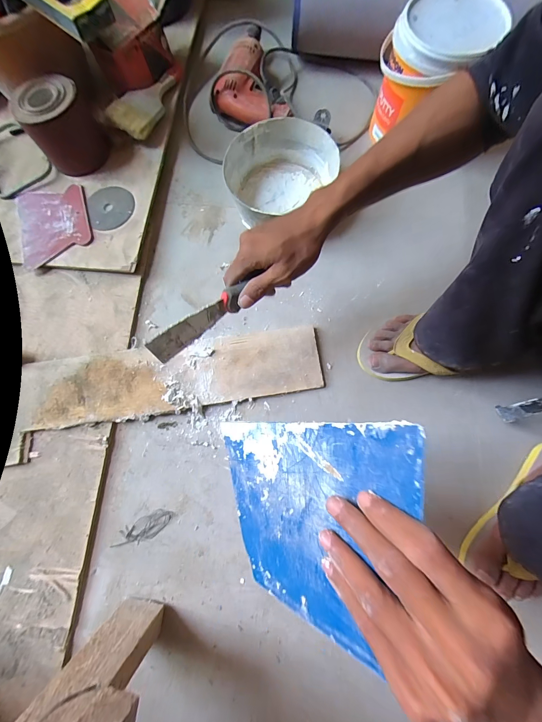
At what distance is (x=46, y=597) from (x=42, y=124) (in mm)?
710

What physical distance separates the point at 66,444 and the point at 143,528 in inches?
6.69

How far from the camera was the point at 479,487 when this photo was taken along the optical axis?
44.7 centimetres

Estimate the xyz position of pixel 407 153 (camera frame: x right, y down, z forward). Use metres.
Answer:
(0.133, -0.201, 0.293)

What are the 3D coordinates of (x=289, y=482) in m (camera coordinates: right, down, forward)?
(0.015, 0.097, 0.244)

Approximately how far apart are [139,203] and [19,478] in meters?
0.48

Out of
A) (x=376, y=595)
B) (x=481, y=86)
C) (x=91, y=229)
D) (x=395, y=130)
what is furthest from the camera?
(x=91, y=229)

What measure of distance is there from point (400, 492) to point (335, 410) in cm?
30.1

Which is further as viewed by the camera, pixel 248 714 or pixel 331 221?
pixel 248 714

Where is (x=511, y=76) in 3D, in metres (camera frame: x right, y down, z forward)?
(0.201, -0.238, 0.252)

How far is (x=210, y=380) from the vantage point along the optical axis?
471 millimetres

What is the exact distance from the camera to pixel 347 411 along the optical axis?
1.546ft

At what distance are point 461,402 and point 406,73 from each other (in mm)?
507

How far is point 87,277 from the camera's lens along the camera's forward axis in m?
0.52

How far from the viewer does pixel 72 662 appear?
31.0 cm

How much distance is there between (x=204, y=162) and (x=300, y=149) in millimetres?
187

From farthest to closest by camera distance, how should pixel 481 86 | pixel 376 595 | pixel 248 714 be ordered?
pixel 248 714 > pixel 481 86 > pixel 376 595

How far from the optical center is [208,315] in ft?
1.08

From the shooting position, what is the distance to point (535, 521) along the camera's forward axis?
0.31 metres

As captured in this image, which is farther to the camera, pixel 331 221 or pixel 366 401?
pixel 366 401

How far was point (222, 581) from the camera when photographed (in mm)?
418

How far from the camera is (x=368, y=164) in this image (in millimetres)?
298
